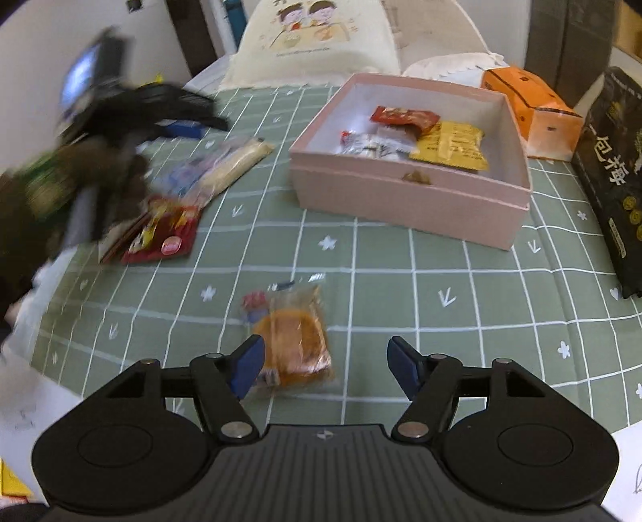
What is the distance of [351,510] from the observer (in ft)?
0.12

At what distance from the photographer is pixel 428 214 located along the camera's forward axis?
22.7 cm

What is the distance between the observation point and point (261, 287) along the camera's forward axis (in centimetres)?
23.5

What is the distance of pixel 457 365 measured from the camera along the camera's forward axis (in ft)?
0.28

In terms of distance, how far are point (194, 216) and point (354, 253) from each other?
17.0 centimetres

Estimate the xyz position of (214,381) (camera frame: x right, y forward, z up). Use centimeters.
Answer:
(-3.1, 7.5, -3.1)

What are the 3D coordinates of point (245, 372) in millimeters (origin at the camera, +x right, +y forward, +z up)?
(-29, 104, -38)

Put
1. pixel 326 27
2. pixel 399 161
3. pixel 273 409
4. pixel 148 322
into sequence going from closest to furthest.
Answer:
pixel 273 409, pixel 399 161, pixel 148 322, pixel 326 27

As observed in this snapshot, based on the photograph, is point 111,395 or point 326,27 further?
point 326,27

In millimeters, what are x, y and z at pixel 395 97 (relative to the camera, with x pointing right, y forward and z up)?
(88, 324, 217)

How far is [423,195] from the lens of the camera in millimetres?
214

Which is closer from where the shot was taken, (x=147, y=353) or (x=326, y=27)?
(x=147, y=353)

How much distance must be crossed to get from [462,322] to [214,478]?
0.637 feet

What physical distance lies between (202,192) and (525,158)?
1.031 ft

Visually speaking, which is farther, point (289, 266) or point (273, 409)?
point (289, 266)

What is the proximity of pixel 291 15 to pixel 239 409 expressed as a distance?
2.107ft

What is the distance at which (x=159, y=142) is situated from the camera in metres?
0.44

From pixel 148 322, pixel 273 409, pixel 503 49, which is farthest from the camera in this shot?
pixel 503 49

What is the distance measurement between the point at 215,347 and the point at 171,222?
14.8 centimetres

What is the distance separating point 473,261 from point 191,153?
39.3 centimetres

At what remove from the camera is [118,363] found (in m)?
0.21

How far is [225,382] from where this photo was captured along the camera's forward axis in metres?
0.07

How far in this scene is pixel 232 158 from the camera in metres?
0.32
